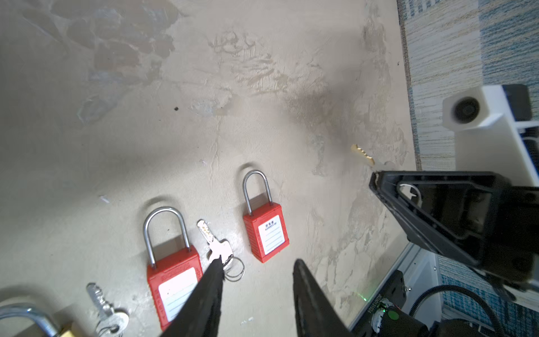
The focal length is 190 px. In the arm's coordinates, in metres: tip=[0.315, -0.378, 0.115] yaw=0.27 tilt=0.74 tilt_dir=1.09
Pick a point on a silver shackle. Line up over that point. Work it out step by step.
Silver shackle: at (165, 208)
Where the gripper would land: (201, 225)
Gap right in the image: about -0.032 m
Gap up in the image: about 0.019 m
Image right, in the arm's axes = (cos(yaw), sin(yaw)) = (cos(0.27), sin(0.27)) = (0.964, 0.267)
Image up, in the arm's axes = (-sin(yaw), cos(yaw)) = (-0.267, 0.964)
Move = gap right * image right + gap up * image up = -0.032 * (0.964, 0.267) + 0.019 * (-0.267, 0.964) = (-0.036, 0.010) m
Target = tip + move = (0.315, -0.378) + (-0.036, 0.010) = (0.279, -0.368) m
Length of the move = sqrt((-0.036)^2 + 0.010^2) = 0.037 m
Lined up before the move (within 0.02 m)? 0.037 >= 0.02, so no
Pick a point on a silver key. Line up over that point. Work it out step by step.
Silver key: at (113, 318)
Where the gripper would land: (201, 225)
Gap right in the image: about -0.065 m
Gap up in the image: about -0.058 m
Image right, in the arm's axes = (cos(yaw), sin(yaw)) = (cos(0.27), sin(0.27)) = (0.964, 0.267)
Image up, in the arm's axes = (-sin(yaw), cos(yaw)) = (-0.267, 0.964)
Move = gap right * image right + gap up * image up = -0.065 * (0.964, 0.267) + (-0.058) * (-0.267, 0.964) = (-0.047, -0.073) m
Target = tip + move = (0.315, -0.378) + (-0.047, -0.073) = (0.268, -0.451) m
Length of the move = sqrt((-0.047)^2 + (-0.073)^2) = 0.087 m
Lined up before the move (within 0.02 m)? 0.087 >= 0.02, so no
